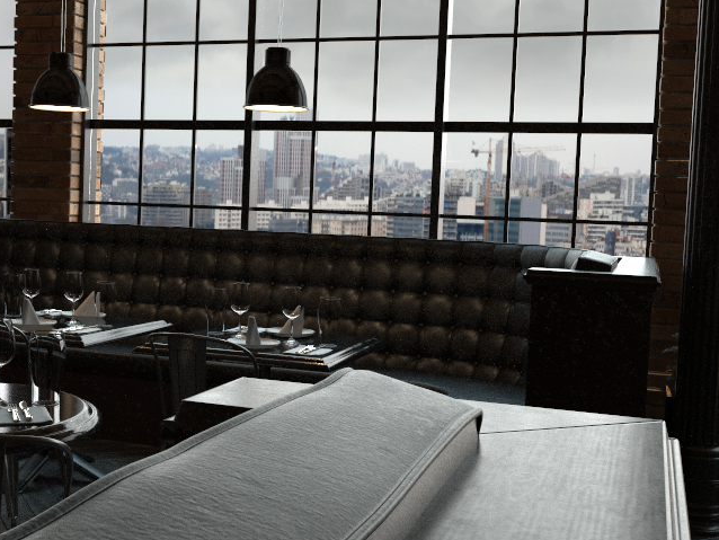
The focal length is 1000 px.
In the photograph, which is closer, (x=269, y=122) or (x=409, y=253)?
(x=409, y=253)

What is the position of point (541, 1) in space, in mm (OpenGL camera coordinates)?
(1051, 1558, -5907)

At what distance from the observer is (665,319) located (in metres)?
5.61

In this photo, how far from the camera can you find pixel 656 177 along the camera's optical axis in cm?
559

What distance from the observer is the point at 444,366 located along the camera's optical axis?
545 centimetres

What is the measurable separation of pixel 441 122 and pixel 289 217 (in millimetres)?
1145

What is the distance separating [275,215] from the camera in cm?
642

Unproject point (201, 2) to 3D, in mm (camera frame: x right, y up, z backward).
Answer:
(-1038, 1753, -6493)

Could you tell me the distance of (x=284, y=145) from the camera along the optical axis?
6378mm

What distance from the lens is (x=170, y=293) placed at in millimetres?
5946

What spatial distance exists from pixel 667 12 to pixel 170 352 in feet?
11.1

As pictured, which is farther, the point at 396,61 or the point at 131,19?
the point at 131,19

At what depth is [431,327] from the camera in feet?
18.1

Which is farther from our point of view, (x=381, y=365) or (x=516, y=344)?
(x=381, y=365)

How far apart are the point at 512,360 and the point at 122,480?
4.77 meters

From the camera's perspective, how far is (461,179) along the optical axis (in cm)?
608

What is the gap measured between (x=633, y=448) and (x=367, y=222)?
5373 millimetres

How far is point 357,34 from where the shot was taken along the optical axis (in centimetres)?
621

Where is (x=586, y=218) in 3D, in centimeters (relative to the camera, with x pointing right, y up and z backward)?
(130, 30, -590)

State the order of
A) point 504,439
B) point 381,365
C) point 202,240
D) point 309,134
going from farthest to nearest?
point 309,134 → point 202,240 → point 381,365 → point 504,439

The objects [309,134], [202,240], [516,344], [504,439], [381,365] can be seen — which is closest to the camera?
[504,439]

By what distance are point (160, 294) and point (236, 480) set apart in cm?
555

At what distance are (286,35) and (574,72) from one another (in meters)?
1.79
